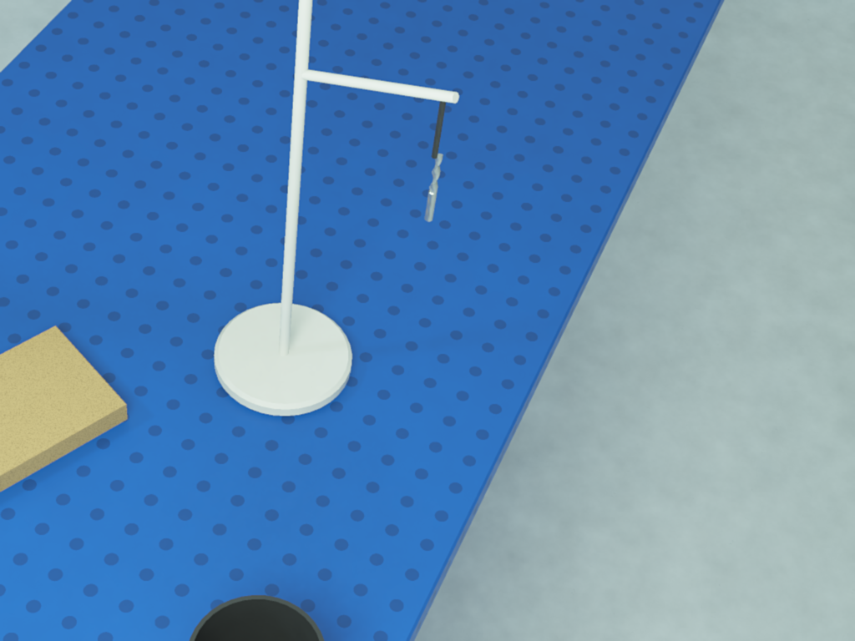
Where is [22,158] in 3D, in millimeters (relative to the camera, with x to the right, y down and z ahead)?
(-351, -140, 1326)

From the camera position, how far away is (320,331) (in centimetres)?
121.8

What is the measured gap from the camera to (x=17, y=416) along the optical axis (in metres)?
1.126

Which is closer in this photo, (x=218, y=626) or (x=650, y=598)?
(x=218, y=626)

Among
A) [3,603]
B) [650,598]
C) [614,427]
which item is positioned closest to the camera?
[3,603]

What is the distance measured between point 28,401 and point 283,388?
19.0 centimetres

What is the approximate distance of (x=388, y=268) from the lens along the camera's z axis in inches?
50.79

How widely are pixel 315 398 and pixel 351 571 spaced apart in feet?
0.483

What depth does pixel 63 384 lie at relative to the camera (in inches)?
45.24

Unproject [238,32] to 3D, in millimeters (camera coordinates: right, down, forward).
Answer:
(-181, -275, 1467)

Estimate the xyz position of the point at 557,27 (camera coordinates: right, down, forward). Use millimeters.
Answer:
(129, -292, 1528)

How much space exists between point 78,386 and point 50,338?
52 mm

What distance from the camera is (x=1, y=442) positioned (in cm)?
110.9

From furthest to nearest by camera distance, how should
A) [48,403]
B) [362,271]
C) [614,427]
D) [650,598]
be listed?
[614,427] → [650,598] → [362,271] → [48,403]

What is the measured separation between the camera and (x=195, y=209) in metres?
1.309

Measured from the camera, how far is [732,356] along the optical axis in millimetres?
2102

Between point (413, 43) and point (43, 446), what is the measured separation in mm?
584

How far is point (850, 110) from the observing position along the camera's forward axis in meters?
2.475

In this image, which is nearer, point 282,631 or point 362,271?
point 282,631

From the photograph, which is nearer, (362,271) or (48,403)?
(48,403)

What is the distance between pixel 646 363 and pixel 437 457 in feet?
3.134

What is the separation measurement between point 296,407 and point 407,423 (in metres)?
0.086

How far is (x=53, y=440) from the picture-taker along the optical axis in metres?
1.115
